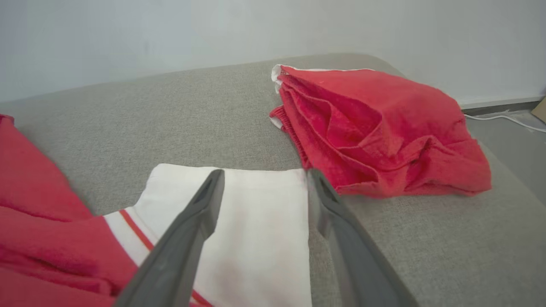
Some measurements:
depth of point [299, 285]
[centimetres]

around 12.4 cm

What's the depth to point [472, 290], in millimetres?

around 121 mm

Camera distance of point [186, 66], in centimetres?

around 46.5 cm

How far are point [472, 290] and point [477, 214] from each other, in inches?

around 2.3 in

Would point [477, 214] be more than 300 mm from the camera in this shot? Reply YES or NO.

NO

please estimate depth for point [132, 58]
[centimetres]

around 43.7 cm

